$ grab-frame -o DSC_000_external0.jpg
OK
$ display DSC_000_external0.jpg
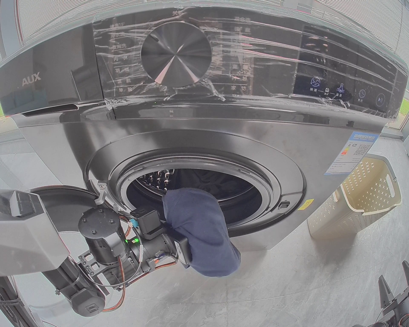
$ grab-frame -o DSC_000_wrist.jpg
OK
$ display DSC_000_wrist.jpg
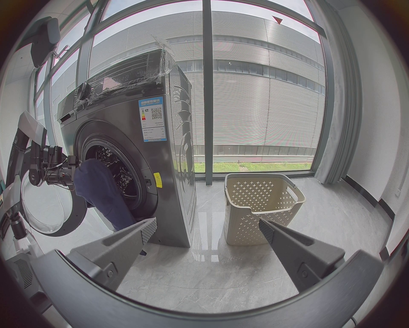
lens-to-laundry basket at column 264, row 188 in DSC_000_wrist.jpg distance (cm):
63.1
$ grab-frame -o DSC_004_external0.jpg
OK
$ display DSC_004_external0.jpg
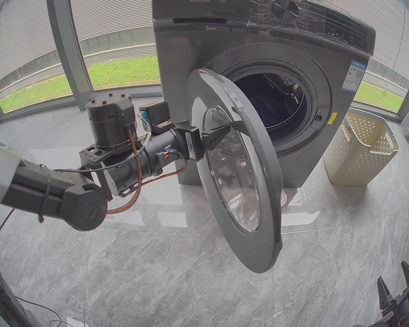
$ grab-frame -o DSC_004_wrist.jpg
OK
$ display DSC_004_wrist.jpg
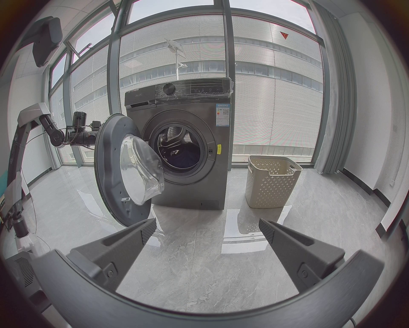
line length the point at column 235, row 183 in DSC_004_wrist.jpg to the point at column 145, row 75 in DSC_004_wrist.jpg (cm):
164.6
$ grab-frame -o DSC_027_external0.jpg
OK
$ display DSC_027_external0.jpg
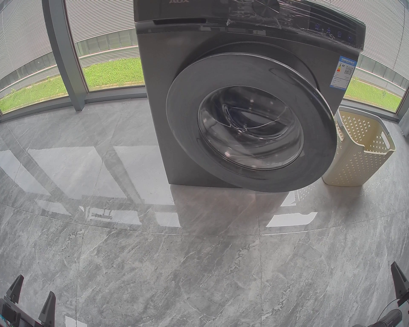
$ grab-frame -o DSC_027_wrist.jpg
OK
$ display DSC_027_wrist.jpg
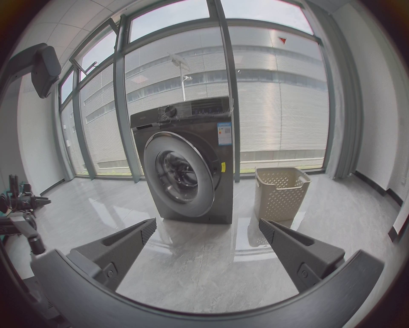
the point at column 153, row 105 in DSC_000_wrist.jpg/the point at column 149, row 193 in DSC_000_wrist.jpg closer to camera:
point at column 153, row 105 in DSC_000_wrist.jpg
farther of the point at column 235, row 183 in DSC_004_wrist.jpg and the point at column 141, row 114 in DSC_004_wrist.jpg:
point at column 235, row 183 in DSC_004_wrist.jpg
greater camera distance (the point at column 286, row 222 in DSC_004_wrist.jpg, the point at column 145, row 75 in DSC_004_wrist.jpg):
point at column 145, row 75 in DSC_004_wrist.jpg
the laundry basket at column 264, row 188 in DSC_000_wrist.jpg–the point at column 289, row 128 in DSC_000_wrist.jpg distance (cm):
78.7
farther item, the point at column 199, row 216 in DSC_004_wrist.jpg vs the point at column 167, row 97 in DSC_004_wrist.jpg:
point at column 199, row 216 in DSC_004_wrist.jpg
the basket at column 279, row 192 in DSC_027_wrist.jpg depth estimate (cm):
60.8
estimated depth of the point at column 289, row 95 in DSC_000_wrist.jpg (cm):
78.9
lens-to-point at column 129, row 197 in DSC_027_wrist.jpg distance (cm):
119.3
